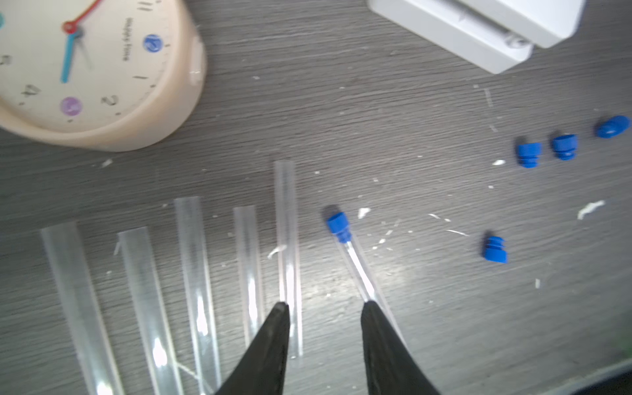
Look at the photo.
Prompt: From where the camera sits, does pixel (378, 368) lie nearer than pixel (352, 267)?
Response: yes

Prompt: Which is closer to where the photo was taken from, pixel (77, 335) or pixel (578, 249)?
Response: pixel (77, 335)

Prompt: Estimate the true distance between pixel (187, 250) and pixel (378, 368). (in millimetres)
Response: 149 millimetres

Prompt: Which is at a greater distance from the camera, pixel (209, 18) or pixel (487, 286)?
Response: pixel (487, 286)

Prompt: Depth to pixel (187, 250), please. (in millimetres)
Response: 164 millimetres

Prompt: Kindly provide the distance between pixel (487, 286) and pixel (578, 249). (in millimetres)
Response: 110 millimetres

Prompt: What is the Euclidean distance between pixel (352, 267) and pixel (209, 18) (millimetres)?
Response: 213 millimetres

